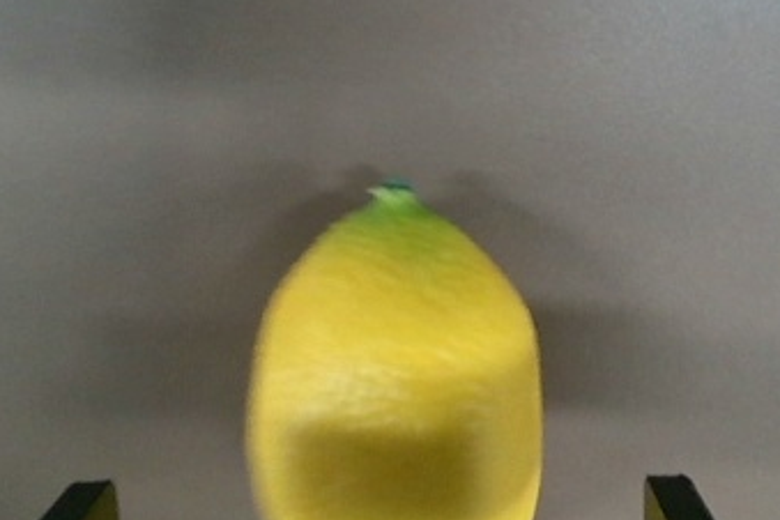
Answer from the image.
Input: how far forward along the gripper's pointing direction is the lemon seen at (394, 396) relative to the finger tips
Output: 0.6 centimetres
